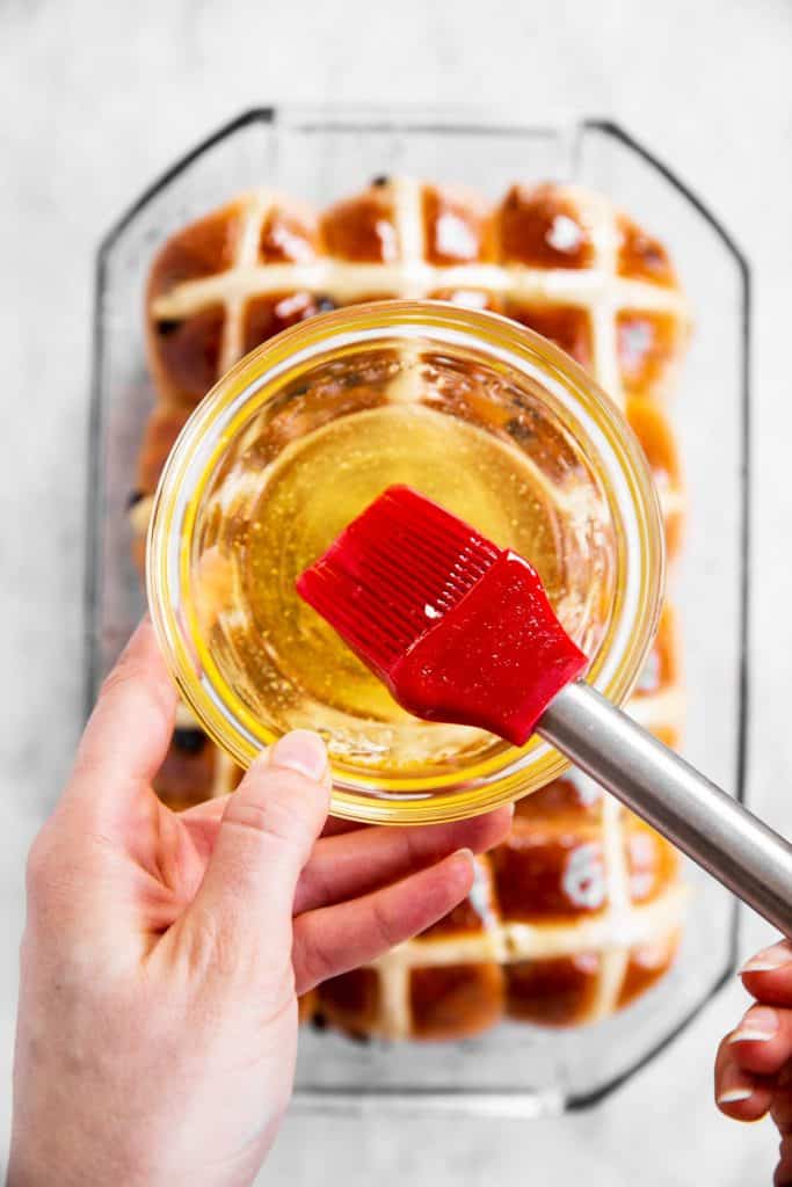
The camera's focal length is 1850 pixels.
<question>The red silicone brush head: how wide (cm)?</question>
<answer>4.2 cm</answer>
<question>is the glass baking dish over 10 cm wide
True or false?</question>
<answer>True</answer>
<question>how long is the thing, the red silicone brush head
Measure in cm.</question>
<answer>6.3 cm</answer>
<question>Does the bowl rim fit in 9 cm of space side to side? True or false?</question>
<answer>False</answer>
